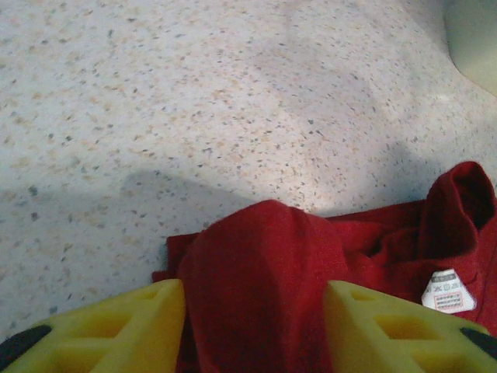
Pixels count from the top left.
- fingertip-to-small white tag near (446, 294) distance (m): 0.11
